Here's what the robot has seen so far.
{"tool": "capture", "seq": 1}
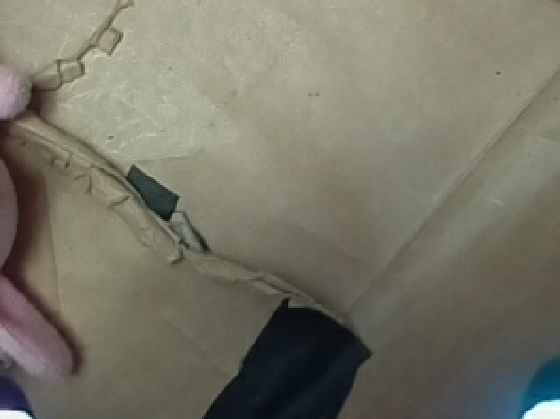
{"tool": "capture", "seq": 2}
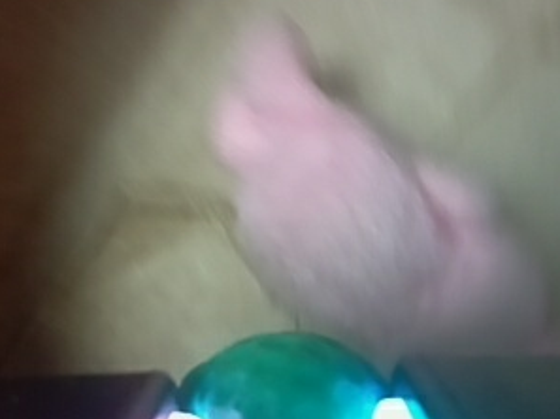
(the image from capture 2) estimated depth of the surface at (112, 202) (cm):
17.0
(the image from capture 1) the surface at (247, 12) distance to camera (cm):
14.5
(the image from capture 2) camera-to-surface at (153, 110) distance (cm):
16.6
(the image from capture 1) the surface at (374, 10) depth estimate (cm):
14.6
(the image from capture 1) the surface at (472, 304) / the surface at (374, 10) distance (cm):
7.5
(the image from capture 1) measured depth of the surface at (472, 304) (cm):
15.3
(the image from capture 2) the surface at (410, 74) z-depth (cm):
15.1
